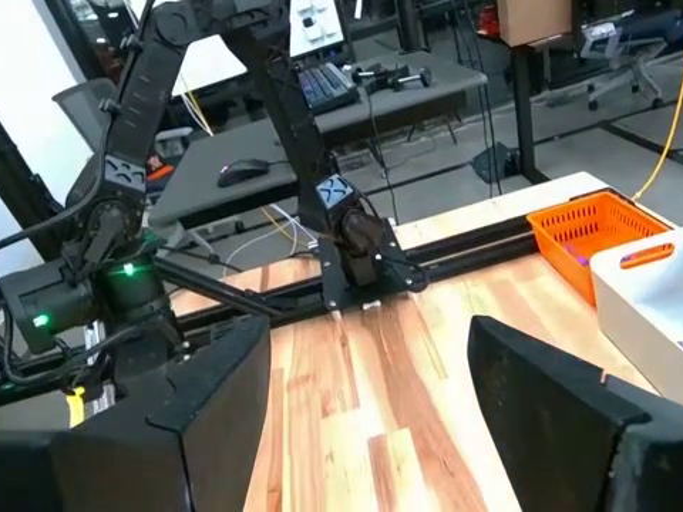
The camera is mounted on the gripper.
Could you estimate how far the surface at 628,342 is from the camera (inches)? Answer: 17.3 inches
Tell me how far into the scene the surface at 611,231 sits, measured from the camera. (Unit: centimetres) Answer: 61.4 centimetres
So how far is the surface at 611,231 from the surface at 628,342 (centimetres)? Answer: 22.7 centimetres
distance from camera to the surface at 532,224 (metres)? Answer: 0.614 metres
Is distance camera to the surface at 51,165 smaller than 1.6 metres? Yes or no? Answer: No
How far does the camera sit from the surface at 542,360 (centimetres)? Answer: 8.0 centimetres
